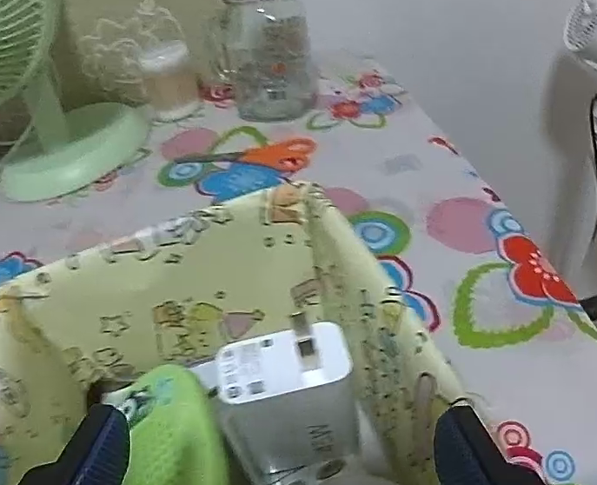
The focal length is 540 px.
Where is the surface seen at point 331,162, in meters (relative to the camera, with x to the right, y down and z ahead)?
(0.027, -0.066, 0.438)

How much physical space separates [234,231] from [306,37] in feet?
1.019

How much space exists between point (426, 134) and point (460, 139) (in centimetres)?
31.3

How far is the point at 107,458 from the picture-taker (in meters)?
0.095

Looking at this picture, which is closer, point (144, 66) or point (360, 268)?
point (360, 268)

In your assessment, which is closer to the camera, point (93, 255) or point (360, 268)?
point (360, 268)

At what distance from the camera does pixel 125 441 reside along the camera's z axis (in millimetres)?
107

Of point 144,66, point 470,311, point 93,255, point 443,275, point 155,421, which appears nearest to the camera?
point 155,421

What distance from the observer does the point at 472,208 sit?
36.8cm

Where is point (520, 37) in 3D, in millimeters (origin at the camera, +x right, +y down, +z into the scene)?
(307, -286, 657)

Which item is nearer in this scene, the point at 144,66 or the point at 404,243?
the point at 404,243

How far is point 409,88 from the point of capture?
2.222 ft

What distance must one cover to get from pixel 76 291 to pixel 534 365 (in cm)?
23.3

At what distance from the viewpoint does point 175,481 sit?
0.156m

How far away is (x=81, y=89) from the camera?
1.936 ft

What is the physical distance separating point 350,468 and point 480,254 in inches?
7.14

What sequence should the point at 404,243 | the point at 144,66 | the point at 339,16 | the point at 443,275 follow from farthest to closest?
the point at 339,16 > the point at 144,66 > the point at 404,243 > the point at 443,275

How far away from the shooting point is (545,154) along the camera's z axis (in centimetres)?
78.6

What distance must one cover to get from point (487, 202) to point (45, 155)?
41.7 cm

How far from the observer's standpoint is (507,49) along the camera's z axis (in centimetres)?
66.7

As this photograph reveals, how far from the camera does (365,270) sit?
0.193 m

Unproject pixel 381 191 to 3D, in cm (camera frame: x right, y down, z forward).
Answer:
(6.2, -3.8, 39.7)

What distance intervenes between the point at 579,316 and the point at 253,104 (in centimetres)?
34.9
